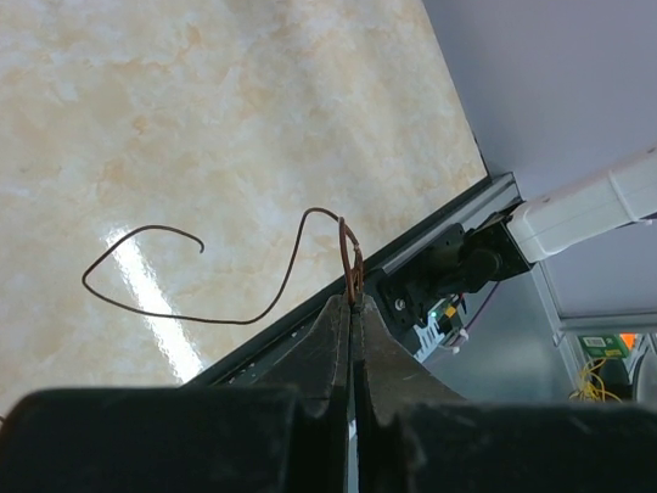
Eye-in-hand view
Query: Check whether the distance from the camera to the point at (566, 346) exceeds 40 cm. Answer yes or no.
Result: Yes.
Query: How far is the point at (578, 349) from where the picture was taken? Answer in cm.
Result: Approximately 87.0 cm.
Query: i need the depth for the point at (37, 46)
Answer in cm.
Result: Approximately 35.9 cm.
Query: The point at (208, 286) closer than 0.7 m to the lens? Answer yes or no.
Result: Yes.
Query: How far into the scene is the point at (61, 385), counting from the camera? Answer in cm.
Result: Approximately 33.5 cm.
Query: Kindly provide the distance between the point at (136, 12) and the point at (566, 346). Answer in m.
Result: Approximately 0.830 m.
